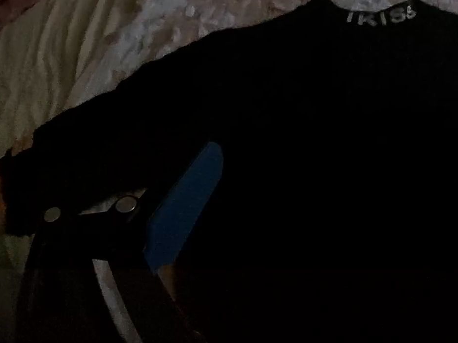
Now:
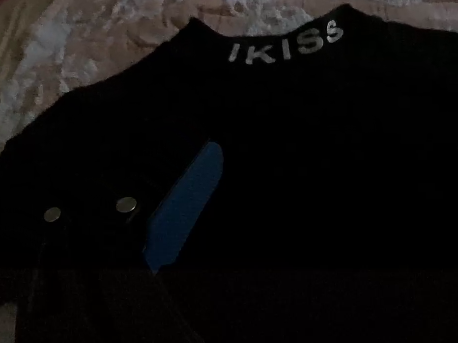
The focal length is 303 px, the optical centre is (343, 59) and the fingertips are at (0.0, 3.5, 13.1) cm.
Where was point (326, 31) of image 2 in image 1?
[406, 10]
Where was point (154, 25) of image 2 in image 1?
out of view
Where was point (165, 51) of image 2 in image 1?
[300, 11]
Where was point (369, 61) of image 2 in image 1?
[433, 30]
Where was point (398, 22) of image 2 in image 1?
[448, 11]
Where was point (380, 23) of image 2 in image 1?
[437, 10]
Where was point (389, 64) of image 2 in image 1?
[444, 33]
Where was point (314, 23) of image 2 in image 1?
[399, 5]
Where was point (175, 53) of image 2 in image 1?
[306, 14]
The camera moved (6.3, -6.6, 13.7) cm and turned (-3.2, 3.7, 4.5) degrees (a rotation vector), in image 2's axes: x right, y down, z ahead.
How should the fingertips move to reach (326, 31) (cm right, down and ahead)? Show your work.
Match in image 1: (406, 10)
Lens distortion: small
With the camera's turn undone = (406, 10) rotated by (3.2, -3.7, -4.5) degrees = (382, -11)
Shift in x = 382 - 326 = 56 px
Pixels from centre = 382 - 343 = 39 px
Depth = (focal length * move right - pixels from centre * move ahead) / shift = (303 * 6.3 - 39 * 13.7) / 56 = (1908.9 - 534.3) / 56 = 1374.6 / 56 = 24.5 cm
Right of the camera = (x - centre x) * depth / focal length = (326 - 343) * 24.5 / 303 = -1.4 cm
Down from the camera = (y - centre y) * depth / focal length = (31 - 59) * 24.5 / 303 = -2.3 cm
Offset = (right, down, depth) - fingertips = (-1.4, -2.3, 24.5) - (0.0, 3.5, 13.1) = (-1.4, -5.8, 11.4) cm
Between the fingers? no
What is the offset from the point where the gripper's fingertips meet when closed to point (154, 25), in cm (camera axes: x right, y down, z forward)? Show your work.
Match in image 1: out of view, so can't triangulate
Depth ≈ 24.2 cm
Right of the camera ≈ -17.7 cm
Down from the camera ≈ -3.2 cm
Offset = (right, down, depth) - fingertips = (-17.7, -3.2, 24.2) - (0.0, 3.5, 13.1) = (-17.7, -6.7, 11.1) cm
Between the fingers? no
